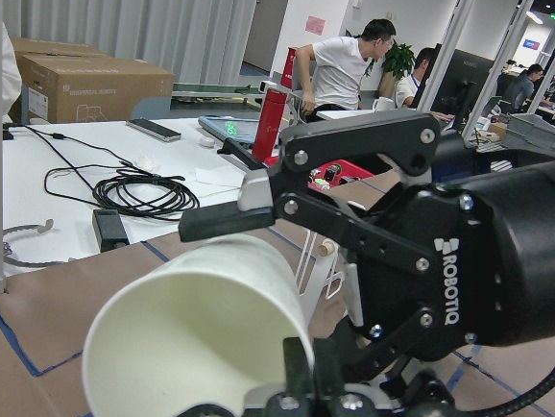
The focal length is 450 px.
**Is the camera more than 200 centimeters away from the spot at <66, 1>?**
Yes.

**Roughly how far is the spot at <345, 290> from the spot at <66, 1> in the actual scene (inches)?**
Roughly 148.5 inches.

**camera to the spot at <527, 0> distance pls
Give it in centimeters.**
Roughly 154.9 centimeters.

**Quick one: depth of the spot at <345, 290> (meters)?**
Roughly 0.196 meters.

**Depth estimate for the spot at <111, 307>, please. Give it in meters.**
Roughly 0.162 meters.

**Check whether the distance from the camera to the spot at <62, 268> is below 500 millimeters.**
No.

